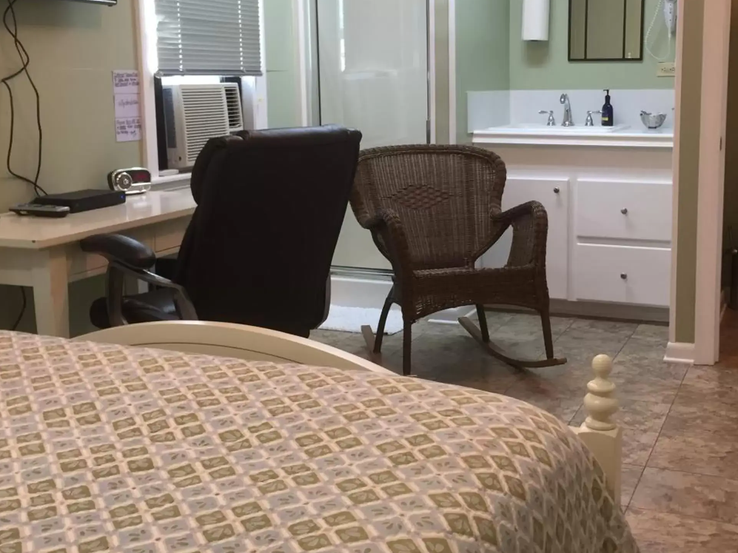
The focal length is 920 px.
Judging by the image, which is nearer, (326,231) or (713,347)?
(326,231)

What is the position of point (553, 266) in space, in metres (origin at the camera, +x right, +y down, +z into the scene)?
(0.86, -0.05, 4.25)

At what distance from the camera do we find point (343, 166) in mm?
2558

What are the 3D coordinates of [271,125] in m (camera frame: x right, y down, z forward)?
(-0.46, -0.72, 4.32)

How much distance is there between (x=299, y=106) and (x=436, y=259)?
1240mm

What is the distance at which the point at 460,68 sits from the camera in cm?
423

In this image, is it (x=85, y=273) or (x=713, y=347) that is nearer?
(x=85, y=273)

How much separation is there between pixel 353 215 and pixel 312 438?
10.9ft

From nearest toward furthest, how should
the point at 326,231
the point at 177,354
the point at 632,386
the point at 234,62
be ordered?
the point at 177,354 < the point at 326,231 < the point at 632,386 < the point at 234,62

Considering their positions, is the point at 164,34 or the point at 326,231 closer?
the point at 326,231

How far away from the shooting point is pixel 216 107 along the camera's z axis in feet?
13.0

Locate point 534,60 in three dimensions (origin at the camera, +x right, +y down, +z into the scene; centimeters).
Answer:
(90, -117, 487)

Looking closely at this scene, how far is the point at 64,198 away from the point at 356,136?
3.30ft

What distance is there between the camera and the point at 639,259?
4068 millimetres

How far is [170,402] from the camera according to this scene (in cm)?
123

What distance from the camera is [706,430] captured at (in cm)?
287

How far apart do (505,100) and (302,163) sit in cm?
271

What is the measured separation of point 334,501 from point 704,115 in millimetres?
2811

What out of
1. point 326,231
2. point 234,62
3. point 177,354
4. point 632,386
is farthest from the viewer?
point 234,62

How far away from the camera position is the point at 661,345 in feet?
12.5

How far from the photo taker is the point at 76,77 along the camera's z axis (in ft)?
10.7

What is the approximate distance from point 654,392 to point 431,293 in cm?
87

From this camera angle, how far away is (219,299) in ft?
8.15
